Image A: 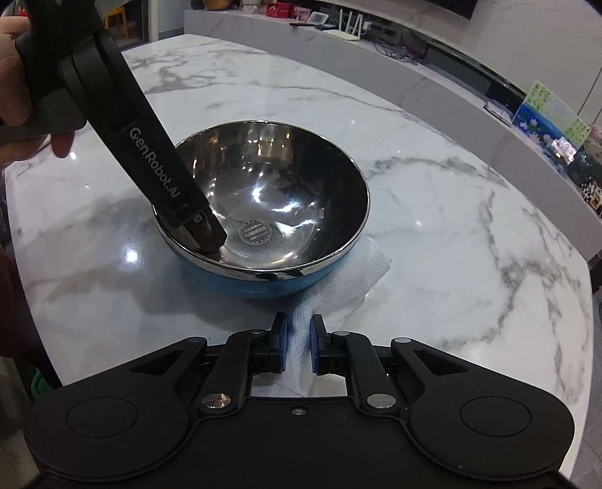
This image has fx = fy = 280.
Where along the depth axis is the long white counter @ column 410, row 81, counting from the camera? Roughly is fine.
Roughly 113 centimeters.
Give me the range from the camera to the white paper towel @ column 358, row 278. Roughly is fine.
Roughly 16 centimeters.
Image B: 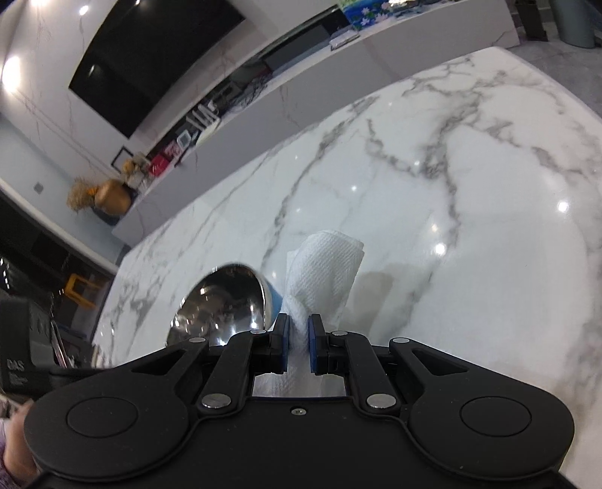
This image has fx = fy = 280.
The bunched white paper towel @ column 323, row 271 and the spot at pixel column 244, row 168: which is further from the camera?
The spot at pixel column 244, row 168.
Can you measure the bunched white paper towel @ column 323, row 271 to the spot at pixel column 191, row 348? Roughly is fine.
Roughly 9 centimeters.
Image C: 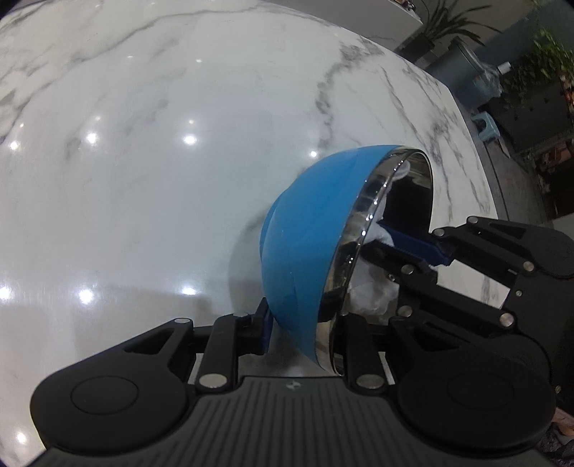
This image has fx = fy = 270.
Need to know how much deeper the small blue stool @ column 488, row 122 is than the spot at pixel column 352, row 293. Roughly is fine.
Roughly 135 centimeters.
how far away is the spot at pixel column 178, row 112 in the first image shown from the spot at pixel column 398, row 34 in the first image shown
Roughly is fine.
Roughly 156 centimeters.
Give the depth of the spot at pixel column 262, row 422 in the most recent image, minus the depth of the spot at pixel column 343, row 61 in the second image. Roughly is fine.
-104 centimeters.
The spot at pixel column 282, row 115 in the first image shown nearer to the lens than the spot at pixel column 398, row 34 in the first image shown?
Yes.
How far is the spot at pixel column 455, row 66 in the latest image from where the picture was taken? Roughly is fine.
Roughly 117 centimeters.
